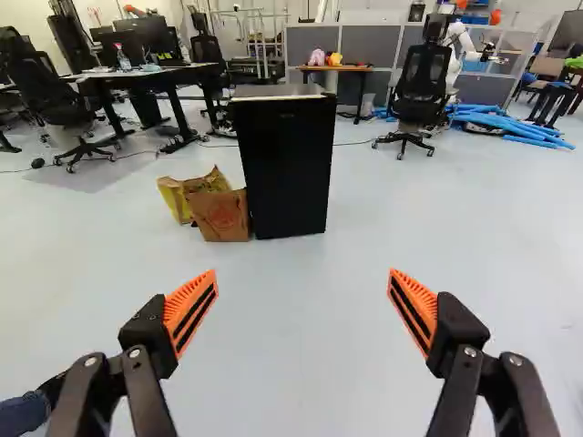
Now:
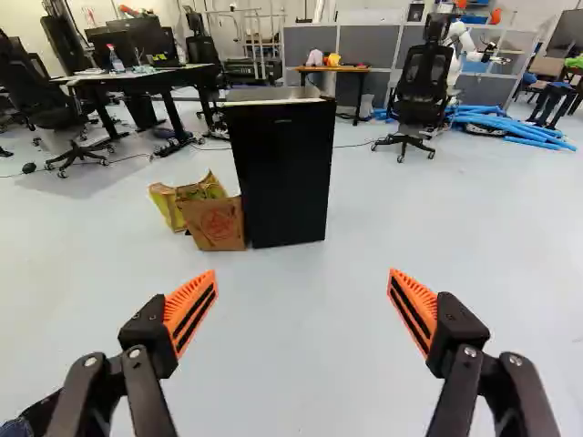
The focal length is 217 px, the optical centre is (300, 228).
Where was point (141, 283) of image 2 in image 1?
[150, 271]
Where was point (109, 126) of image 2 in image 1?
[115, 123]
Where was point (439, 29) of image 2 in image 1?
[438, 29]
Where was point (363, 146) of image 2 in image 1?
[363, 143]
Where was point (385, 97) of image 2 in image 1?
[386, 97]
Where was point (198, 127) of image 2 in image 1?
[202, 125]
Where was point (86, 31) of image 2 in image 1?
[91, 30]
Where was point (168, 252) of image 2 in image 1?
[176, 242]
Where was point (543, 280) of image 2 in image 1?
[535, 271]
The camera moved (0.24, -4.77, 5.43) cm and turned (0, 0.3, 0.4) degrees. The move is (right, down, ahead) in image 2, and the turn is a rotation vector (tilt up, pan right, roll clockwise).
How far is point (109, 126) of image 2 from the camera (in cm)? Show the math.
In image 1: (115, 123)
Lens distortion: small
Corrected for the turn = (115, 123) rotated by (0, -0.3, -0.4) degrees = (112, 124)
Disparity in x = 112 − 109 = 3 px, too small to triangulate
Estimated depth ≈ 267.0 cm
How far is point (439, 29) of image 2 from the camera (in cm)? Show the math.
In image 1: (438, 29)
Lens distortion: too large to triangulate
Estimated depth ≈ 156.7 cm
